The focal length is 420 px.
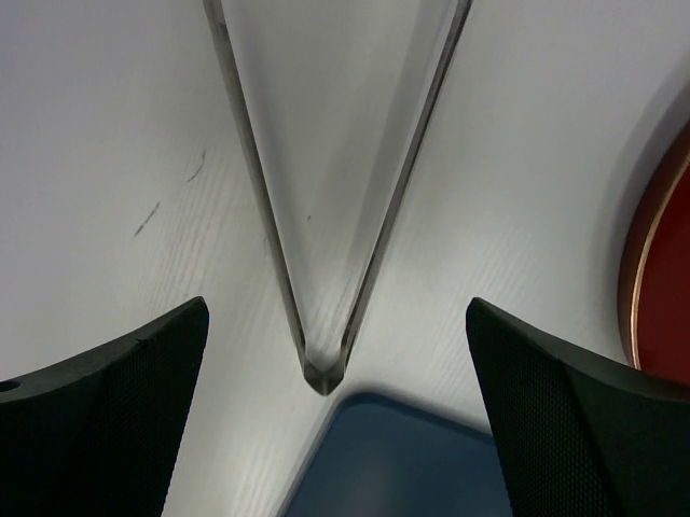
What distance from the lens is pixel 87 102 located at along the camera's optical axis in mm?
212

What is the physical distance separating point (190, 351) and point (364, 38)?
0.546ft

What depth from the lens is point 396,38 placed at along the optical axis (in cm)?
20.6

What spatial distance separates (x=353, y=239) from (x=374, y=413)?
0.110 metres

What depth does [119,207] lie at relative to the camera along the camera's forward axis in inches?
8.91

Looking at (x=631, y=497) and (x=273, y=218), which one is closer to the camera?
(x=631, y=497)

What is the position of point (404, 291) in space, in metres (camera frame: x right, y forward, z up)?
(0.034, 0.242, -0.017)

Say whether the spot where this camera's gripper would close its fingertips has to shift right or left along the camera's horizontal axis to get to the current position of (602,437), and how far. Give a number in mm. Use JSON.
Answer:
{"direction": "right", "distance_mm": 49}

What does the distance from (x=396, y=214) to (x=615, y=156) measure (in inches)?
4.73

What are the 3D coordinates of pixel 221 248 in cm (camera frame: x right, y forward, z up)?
(-6.9, 23.3, 0.7)

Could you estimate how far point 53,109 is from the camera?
0.697ft

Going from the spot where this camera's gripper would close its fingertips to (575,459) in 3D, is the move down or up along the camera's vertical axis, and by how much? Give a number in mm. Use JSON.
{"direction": "down", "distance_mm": 21}

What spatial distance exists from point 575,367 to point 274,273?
0.573ft

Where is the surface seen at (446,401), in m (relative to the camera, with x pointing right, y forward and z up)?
(0.063, 0.262, -0.087)

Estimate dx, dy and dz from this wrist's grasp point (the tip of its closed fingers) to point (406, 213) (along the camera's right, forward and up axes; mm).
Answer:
(36, 81, 44)

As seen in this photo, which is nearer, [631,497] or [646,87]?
[631,497]

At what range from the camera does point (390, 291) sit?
0.794 ft

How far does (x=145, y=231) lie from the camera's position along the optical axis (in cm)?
23.0

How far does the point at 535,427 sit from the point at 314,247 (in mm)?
155

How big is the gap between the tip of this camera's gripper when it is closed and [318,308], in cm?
9.6

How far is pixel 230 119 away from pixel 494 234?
0.153 metres

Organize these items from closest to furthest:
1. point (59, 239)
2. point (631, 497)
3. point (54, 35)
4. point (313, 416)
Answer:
point (631, 497) → point (54, 35) → point (59, 239) → point (313, 416)

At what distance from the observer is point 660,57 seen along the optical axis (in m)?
0.210

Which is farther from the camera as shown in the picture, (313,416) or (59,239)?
(313,416)

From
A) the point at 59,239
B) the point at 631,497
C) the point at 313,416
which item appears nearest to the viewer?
the point at 631,497

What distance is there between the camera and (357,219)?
9.06 inches

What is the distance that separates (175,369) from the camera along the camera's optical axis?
0.394 feet
